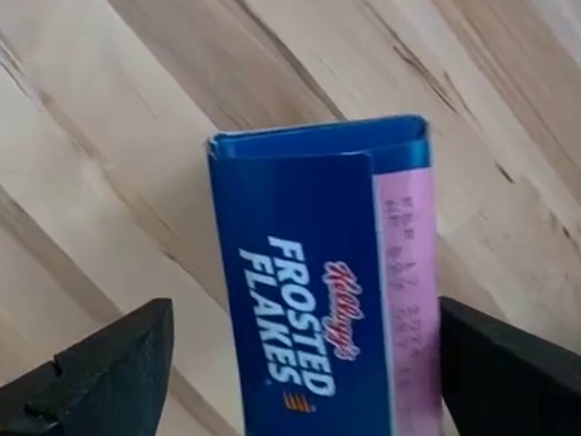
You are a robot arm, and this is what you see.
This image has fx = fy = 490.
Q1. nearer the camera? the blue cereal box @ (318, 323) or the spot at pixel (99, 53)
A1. blue cereal box @ (318, 323)

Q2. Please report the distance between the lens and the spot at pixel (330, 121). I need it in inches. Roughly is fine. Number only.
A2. 8

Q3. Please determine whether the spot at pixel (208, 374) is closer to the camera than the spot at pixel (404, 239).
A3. no

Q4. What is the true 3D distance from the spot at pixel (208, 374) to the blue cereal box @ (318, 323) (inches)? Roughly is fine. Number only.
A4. 6

